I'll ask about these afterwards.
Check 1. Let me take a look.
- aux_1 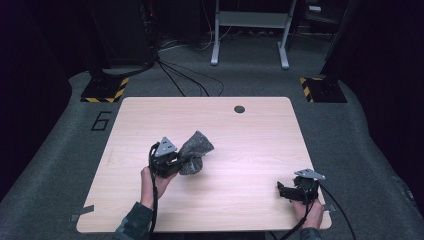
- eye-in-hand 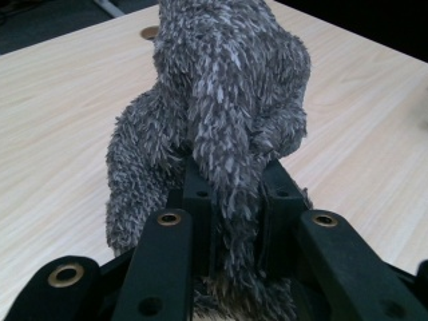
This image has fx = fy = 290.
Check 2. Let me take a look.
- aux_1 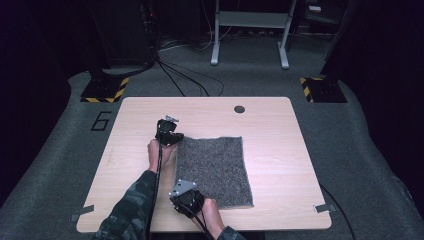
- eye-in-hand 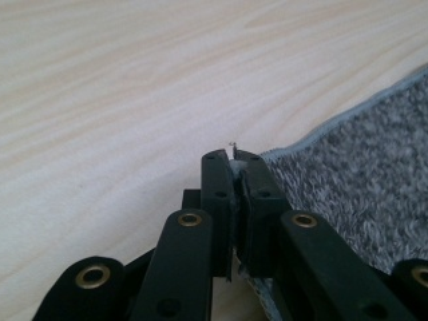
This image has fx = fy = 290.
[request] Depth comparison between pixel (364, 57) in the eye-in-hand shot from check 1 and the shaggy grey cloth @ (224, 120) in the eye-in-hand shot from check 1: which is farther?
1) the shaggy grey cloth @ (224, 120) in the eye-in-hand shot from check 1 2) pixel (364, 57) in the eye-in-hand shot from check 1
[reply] 2)
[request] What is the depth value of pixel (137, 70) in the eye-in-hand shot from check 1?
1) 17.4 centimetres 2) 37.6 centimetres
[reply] 2)
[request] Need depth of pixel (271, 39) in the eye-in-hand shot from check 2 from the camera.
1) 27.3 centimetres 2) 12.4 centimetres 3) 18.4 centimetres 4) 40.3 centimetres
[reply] 3)
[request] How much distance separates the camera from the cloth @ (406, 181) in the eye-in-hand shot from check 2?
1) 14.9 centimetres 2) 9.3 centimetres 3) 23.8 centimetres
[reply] 1)
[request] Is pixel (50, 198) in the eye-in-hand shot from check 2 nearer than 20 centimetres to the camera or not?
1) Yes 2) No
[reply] 1)
